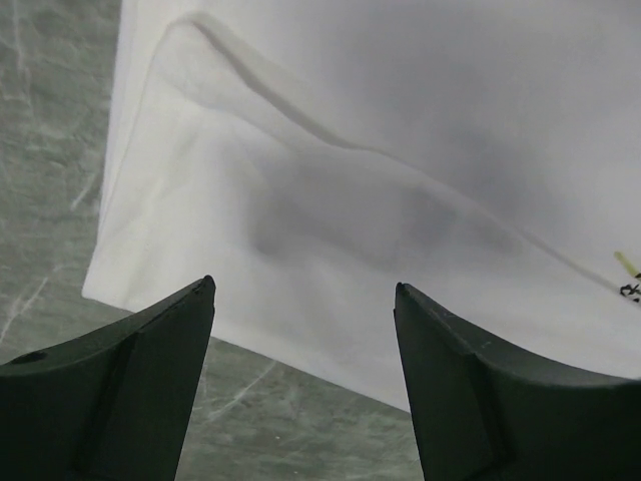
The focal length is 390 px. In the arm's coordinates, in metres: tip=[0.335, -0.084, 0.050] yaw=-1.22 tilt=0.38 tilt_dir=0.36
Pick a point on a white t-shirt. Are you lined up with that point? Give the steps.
White t-shirt: pixel (314, 154)
Going straight down, the gripper lands at: (307, 238)
Offset right in the image ~ 0.003 m
Offset up in the image ~ 0.040 m
Image right, in the arm's axes = (cos(yaw), sin(yaw)) = (cos(-1.22), sin(-1.22)) = (0.344, -0.939)
Image up, in the arm's axes = (-sin(yaw), cos(yaw)) = (0.939, 0.344)
Move = offset right * image right + offset up * image up = 0.003 * (0.344, -0.939) + 0.040 * (0.939, 0.344) = (0.039, 0.011) m
Target = tip + move = (0.335, -0.084) + (0.039, 0.011) = (0.374, -0.073) m
Distance to move = sqrt(0.039**2 + 0.011**2) = 0.041 m
Lined up (within 0.02 m)? 0.041 >= 0.02, so no
